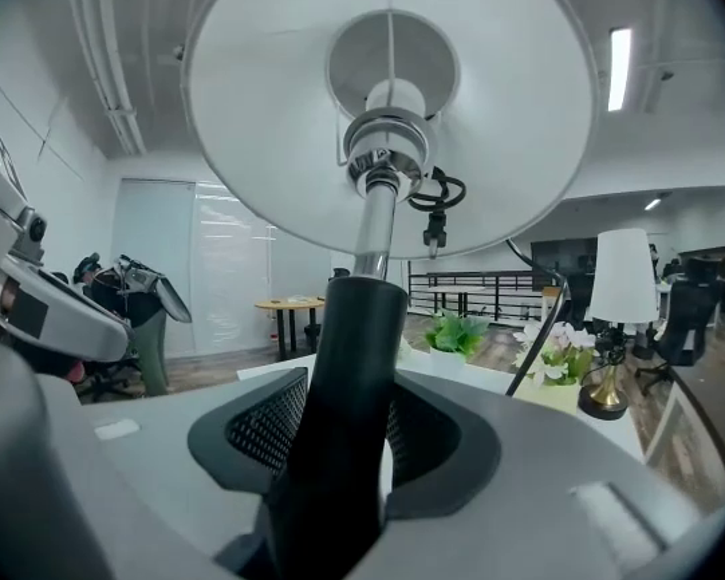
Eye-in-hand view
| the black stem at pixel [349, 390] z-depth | 7.8 centimeters |
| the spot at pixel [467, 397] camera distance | 7.1 centimeters |
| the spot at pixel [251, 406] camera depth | 6.3 centimeters |
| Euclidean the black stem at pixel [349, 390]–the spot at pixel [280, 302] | 246.2 centimeters |
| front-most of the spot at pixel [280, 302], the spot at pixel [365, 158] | The spot at pixel [365, 158] |
